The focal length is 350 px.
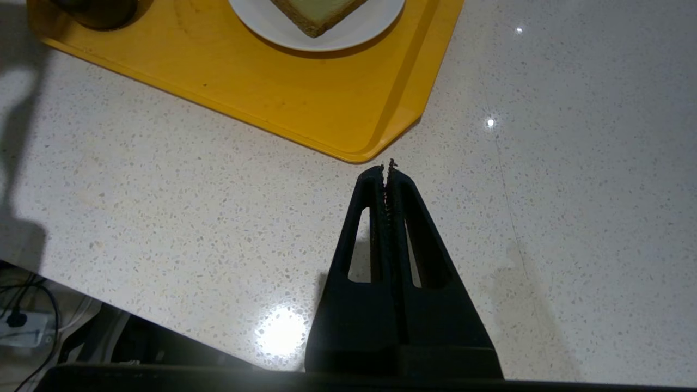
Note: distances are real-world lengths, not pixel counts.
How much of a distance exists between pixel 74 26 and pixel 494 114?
45.2cm

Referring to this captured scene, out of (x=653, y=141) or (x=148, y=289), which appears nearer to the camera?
(x=148, y=289)

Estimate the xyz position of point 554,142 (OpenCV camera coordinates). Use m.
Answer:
(0.220, -0.059, 0.371)

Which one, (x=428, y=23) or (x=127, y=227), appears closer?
(x=127, y=227)

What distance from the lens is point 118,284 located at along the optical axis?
0.30 metres

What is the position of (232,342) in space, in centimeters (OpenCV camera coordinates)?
(-9.7, 12.3, 29.7)

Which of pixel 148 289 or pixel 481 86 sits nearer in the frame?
pixel 148 289

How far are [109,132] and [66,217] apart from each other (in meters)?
0.09

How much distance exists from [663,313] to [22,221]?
60.0 cm

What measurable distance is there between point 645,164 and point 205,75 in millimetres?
474

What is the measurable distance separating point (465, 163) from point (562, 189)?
0.10m

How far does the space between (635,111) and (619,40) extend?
9.3cm

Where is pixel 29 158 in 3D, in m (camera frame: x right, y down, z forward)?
(-0.297, -0.037, 0.330)

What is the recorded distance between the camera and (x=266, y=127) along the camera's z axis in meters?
0.35

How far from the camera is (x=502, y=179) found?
356 millimetres

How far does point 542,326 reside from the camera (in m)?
0.32

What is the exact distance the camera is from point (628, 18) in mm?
421

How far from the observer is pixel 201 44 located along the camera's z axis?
0.37 metres

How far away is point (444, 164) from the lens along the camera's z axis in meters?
0.36

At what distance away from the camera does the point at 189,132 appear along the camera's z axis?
347 millimetres

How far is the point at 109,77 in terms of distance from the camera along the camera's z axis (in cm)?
35.8
